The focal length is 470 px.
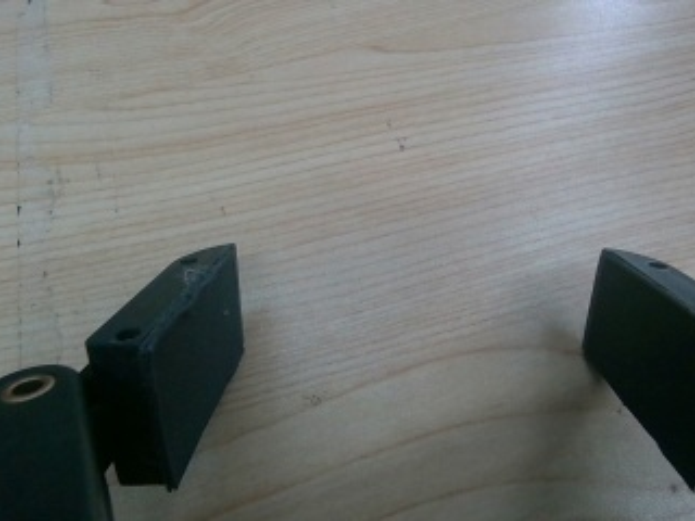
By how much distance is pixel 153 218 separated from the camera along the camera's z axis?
120 mm

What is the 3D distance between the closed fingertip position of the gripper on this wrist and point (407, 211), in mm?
20

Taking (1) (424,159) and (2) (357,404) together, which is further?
(1) (424,159)

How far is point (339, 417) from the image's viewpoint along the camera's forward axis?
9.6 cm

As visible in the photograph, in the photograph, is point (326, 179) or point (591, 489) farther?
point (326, 179)

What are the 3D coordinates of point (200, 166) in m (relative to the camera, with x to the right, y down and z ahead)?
(-0.039, -0.025, 0.127)

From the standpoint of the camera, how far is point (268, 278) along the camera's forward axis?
0.11 m

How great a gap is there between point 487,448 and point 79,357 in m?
0.09

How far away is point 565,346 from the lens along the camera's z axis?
100mm

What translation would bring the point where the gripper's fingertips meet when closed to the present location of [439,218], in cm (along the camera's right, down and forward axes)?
(0.8, -1.8, 0.4)

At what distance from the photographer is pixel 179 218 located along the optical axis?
120 millimetres

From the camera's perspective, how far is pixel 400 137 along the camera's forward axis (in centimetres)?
12.9

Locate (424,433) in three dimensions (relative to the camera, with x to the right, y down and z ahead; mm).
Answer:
(16, 35, 94)

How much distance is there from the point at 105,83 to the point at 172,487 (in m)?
0.12

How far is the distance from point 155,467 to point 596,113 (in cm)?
13.6

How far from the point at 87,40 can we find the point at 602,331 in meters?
0.17

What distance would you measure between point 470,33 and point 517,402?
4.50 inches

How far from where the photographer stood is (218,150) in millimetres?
129

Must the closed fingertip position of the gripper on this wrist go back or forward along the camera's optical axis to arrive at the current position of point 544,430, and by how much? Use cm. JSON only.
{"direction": "back", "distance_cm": 2.0}

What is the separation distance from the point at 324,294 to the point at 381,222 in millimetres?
23

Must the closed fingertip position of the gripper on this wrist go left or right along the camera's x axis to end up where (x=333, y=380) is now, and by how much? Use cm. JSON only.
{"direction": "left", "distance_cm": 1.8}

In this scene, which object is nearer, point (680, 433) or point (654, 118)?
point (680, 433)

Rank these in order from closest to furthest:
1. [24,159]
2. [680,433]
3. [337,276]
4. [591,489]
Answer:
[680,433] < [591,489] < [337,276] < [24,159]

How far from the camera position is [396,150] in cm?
12.7

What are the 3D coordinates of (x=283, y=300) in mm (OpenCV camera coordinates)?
(-14, 9, 109)

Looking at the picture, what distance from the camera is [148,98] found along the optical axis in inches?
5.49

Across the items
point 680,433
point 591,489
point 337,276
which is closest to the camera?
point 680,433
